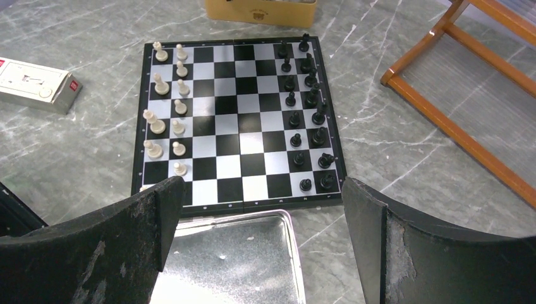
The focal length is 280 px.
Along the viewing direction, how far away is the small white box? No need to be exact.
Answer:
The depth is 376 millimeters.
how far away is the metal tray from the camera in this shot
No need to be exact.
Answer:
The camera is 334 millimeters from the metal tray.
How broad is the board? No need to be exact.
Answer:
Roughly 281 millimeters.
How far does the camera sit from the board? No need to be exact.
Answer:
It's 362 millimeters away.
